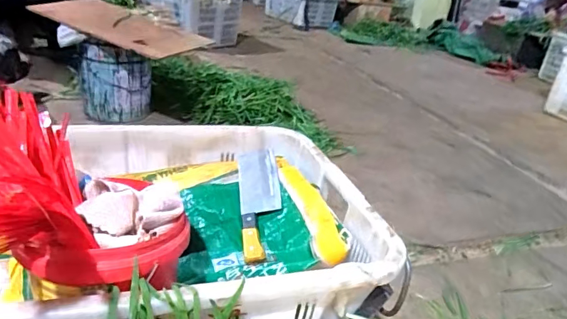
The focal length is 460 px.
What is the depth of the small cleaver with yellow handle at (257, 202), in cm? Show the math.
Opposite edges: (254, 150), (262, 261)
Physical span ~ 18.9 cm
Span in the image = sqrt((262 - 254)**2 + (261 - 150)**2) = 111 px
Depth = focal length * physical span / span in the image = 460 * 18.9 / 111 = 78.3 cm
